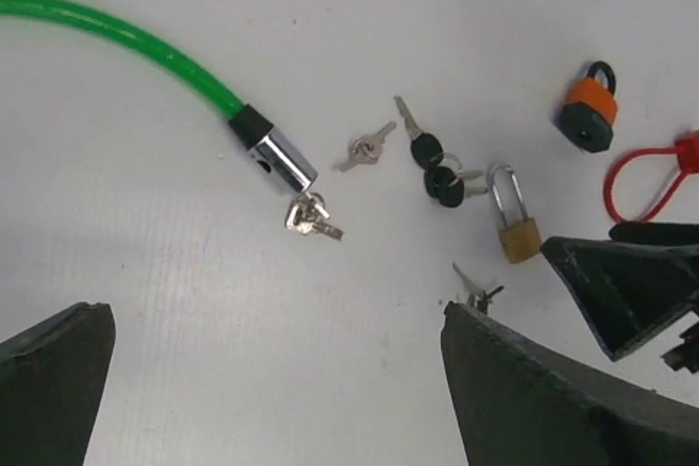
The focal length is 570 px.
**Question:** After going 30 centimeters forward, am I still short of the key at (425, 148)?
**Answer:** Nope.

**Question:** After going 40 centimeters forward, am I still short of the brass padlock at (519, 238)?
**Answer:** Nope.

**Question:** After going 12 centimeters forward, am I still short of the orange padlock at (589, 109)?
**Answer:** Yep.

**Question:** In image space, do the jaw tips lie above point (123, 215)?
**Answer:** Nope.

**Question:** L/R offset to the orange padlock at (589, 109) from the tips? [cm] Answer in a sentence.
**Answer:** The side-to-side move that centers the gripper on the orange padlock at (589, 109) is 23.6 centimeters to the right.

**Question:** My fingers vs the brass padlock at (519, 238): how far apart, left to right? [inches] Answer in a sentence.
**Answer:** With respect to the gripper tips, the lateral displacement of the brass padlock at (519, 238) is 7.0 inches to the right.

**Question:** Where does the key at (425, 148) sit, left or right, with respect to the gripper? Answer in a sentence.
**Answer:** To center on the key at (425, 148), the arm must translate right.

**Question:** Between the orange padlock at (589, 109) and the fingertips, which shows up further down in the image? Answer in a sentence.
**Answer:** The fingertips are further down in the image.

